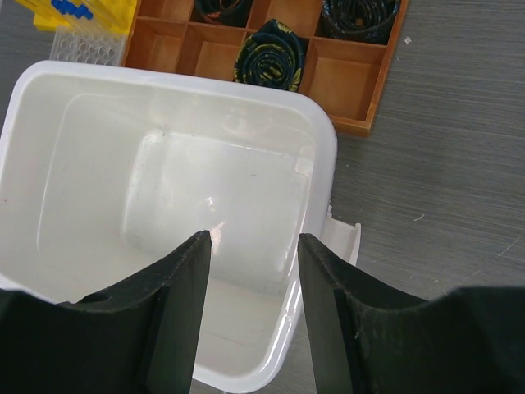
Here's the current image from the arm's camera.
Is the gap between the fingertips and the wooden tray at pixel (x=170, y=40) smaller than 60 cm?
1: No
2: Yes
2
Along the gripper's axis, how far is the white rectangular plastic tub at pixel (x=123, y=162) ahead of the jaws?
1: 56.6 cm
2: 264.0 cm
3: 26.2 cm
4: 122.2 cm
3
How far should you strafe to line up with the white rectangular plastic tub?
1: left by 19.5 cm
2: right by 19.5 cm
1
